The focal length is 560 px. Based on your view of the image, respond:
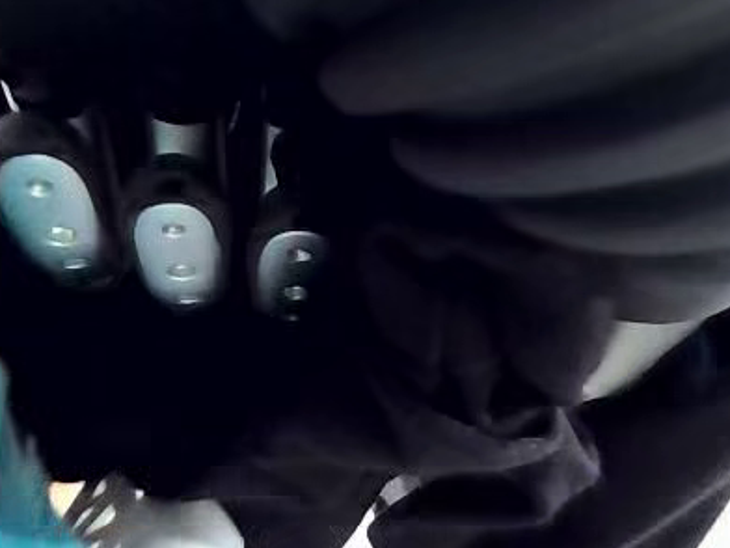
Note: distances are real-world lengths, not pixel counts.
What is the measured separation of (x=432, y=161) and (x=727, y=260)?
1.41 inches

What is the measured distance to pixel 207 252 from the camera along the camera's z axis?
0.283 feet

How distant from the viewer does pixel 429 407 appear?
3.11 inches

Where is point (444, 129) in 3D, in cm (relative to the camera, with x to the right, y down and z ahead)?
(0.9, -1.6, 6.6)

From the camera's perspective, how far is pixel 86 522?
10.2 cm

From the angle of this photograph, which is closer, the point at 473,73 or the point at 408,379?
the point at 473,73

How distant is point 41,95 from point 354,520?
0.293ft

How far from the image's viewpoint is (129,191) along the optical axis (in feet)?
0.267

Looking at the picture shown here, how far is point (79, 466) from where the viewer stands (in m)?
0.100

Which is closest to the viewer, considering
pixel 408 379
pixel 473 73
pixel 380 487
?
pixel 473 73

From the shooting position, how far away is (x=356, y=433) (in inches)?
3.33

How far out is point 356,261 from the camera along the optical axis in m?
0.082

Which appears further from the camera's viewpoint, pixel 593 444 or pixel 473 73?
pixel 593 444

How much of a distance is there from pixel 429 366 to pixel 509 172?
28 mm

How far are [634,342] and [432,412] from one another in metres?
0.029

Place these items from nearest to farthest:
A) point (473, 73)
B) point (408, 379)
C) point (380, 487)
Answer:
point (473, 73)
point (408, 379)
point (380, 487)

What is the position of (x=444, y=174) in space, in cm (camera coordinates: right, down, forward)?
(0.9, -1.1, 6.9)

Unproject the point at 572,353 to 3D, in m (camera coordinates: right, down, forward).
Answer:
(0.027, 0.010, 0.075)

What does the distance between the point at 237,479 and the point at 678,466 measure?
0.078m

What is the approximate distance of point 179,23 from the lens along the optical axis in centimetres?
7.2

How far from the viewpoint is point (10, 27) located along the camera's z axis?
0.072m

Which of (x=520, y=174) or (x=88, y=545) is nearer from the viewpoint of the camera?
(x=520, y=174)

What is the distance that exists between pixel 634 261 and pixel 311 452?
2.15 inches
